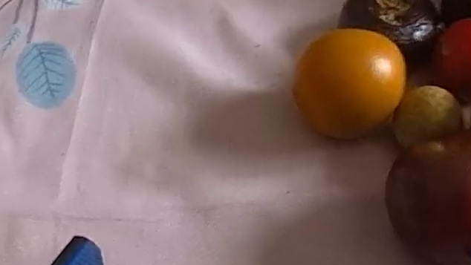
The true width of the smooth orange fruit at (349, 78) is 3.6 centimetres.
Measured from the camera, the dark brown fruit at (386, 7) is 16.7 centimetres away.
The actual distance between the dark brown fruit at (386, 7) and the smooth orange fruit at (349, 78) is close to 4.4 centimetres.
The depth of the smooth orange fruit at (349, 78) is 14.0 centimetres.
